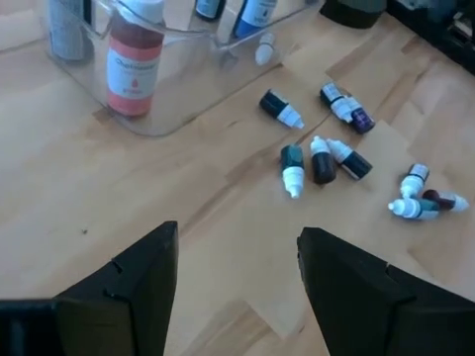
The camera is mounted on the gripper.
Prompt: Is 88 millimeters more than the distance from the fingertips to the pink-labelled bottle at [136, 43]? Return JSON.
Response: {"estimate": false}

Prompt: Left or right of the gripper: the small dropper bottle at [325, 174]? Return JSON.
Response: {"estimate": "right"}

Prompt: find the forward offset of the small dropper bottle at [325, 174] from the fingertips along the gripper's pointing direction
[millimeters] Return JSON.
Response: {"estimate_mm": 168}

